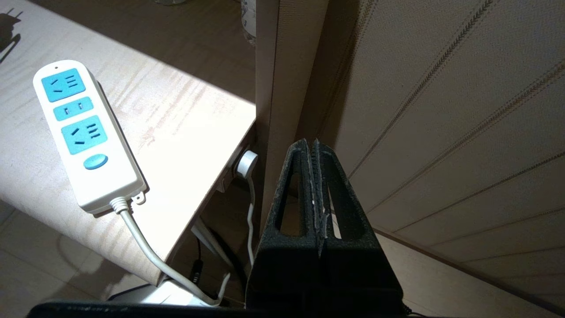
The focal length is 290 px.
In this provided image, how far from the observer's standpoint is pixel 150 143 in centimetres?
30.9

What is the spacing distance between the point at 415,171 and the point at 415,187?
0.078 metres

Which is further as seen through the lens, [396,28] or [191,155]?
[396,28]

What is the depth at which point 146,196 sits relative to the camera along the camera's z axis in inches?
11.21

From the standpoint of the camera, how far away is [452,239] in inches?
36.27

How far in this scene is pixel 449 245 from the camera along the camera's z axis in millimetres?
961

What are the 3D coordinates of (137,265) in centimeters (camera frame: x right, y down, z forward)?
(-13.9, 10.0, 27.2)

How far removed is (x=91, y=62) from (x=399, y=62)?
1.482ft

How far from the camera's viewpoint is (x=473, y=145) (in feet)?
1.812

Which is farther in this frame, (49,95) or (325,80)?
(325,80)

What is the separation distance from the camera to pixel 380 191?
872 millimetres

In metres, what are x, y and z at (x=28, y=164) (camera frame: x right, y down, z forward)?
(-0.258, 0.005, 0.290)

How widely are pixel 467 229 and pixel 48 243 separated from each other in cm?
145.2

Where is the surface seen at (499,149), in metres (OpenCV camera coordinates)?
(0.403, -0.019, 0.531)

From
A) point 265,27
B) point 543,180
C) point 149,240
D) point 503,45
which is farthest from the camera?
point 543,180

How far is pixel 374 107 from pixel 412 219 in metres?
0.513

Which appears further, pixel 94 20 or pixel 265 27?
pixel 94 20

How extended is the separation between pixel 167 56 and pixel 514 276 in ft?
3.890

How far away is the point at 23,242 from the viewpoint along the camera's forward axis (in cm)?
107.8

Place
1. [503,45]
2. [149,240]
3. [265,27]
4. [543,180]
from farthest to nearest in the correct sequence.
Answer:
[543,180]
[503,45]
[149,240]
[265,27]

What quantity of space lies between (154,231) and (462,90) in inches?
19.39

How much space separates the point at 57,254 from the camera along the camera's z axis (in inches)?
41.89

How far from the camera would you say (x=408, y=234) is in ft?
3.419
